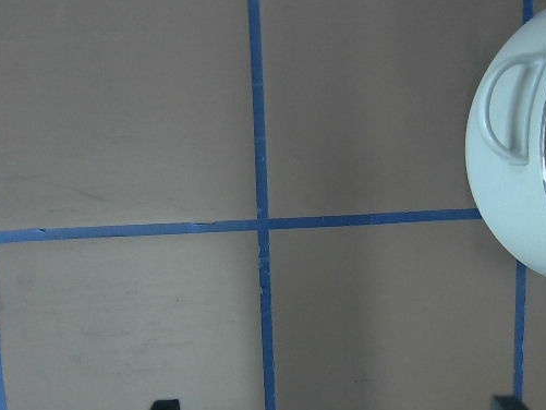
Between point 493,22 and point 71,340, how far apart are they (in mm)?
468

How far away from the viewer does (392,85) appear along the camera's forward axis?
445mm

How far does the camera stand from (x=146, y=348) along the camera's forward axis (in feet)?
1.492

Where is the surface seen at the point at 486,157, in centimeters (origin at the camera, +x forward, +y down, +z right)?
(39.3, -3.7, 16.9)

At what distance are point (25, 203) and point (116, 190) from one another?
3.04 inches

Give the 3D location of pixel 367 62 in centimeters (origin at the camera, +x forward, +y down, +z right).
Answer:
(44.2, -12.4, 8.3)

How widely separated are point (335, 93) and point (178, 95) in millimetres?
135

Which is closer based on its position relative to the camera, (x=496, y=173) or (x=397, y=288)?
(x=496, y=173)

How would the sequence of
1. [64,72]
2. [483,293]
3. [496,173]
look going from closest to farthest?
[496,173]
[64,72]
[483,293]

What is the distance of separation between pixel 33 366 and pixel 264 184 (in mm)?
262

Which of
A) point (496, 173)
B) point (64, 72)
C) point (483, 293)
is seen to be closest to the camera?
point (496, 173)

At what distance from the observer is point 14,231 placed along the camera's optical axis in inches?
17.43

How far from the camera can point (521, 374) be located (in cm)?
47.0

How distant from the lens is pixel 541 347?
0.469 metres

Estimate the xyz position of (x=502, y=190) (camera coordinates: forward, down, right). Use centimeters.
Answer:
(37.9, -1.1, 17.5)

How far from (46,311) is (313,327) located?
238 mm

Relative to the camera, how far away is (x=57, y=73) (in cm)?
43.4

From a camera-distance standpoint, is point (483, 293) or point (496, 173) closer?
point (496, 173)

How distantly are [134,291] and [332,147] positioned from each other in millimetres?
217

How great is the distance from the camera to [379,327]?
46.2cm

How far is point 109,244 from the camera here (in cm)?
44.6

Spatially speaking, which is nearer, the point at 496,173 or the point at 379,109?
the point at 496,173

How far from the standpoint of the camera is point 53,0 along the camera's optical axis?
0.429 m
